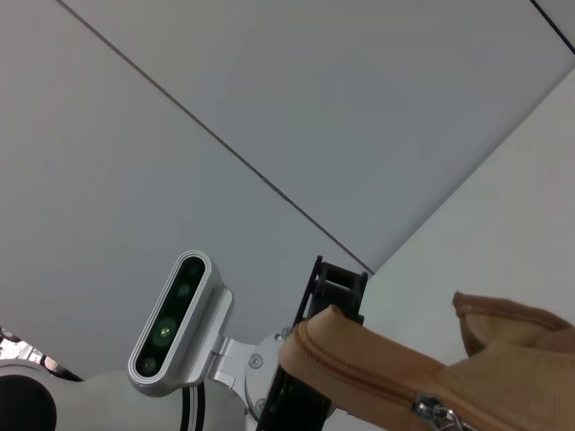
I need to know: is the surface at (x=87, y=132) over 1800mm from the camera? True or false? False
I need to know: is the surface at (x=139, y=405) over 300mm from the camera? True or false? True
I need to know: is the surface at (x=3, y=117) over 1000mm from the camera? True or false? False
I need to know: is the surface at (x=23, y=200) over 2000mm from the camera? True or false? False
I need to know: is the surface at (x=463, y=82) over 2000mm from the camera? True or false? False
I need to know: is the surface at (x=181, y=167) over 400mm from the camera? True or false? True
